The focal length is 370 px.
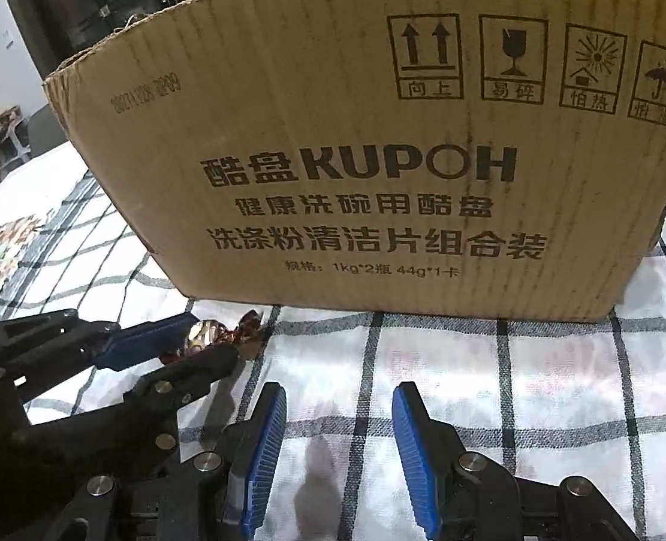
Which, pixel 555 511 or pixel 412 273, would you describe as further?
pixel 412 273

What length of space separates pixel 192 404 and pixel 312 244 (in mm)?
100

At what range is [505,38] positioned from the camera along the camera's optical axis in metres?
0.067

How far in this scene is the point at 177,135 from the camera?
11.2cm

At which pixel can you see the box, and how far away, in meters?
(394, 150), 0.102 meters

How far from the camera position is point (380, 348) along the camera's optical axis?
16.5 cm

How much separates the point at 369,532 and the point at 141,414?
0.095 m

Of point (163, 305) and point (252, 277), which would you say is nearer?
point (252, 277)

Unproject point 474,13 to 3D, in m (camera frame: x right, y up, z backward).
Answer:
(0.032, 0.059, -0.065)

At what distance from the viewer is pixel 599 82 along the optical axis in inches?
2.60

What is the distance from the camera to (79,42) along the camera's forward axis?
49.14 inches

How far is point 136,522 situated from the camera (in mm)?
62

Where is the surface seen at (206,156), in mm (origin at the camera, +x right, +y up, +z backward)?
(-43, 40, -118)

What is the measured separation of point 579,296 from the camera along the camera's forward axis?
0.426 ft

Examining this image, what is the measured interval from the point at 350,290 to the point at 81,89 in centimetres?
14.1

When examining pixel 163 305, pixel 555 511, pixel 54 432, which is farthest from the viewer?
pixel 163 305

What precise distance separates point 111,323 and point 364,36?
0.159m

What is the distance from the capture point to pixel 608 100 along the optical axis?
6.8cm
